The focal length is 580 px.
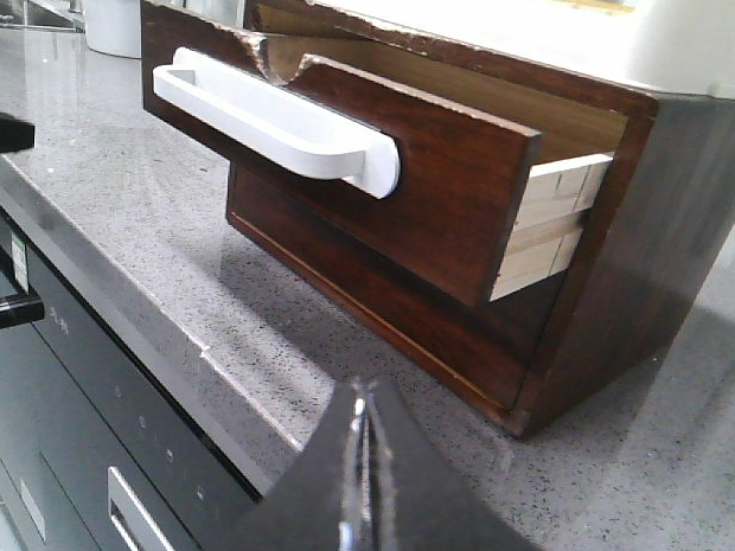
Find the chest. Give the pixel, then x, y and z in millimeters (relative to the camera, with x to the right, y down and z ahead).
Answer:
(624,267), at (147, -5, 333)

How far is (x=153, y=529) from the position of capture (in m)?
0.538

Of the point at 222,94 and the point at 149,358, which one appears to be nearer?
the point at 222,94

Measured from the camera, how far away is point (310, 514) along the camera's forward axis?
0.070 metres

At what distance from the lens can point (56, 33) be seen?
1.242 meters

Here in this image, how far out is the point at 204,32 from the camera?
360 millimetres

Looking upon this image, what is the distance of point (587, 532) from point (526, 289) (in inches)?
5.07

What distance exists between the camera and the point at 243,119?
0.952 ft

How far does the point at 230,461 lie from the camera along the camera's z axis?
39.0 cm

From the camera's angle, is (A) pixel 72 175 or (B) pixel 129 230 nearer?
(B) pixel 129 230

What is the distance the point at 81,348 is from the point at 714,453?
0.545 metres

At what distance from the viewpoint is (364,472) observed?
0.293ft

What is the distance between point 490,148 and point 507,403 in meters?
0.178

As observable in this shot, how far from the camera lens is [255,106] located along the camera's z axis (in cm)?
32.5

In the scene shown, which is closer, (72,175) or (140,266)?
(140,266)

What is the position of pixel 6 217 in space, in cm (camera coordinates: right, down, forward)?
(-39.4, -6.4, 63.8)

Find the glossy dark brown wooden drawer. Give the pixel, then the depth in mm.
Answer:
(434, 185), 259 mm

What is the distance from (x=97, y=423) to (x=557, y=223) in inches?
19.92

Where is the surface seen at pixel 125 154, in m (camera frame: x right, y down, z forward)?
(-0.279, -0.139, 0.670)

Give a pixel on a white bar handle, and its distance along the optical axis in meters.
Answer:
(281, 119), 0.311 meters
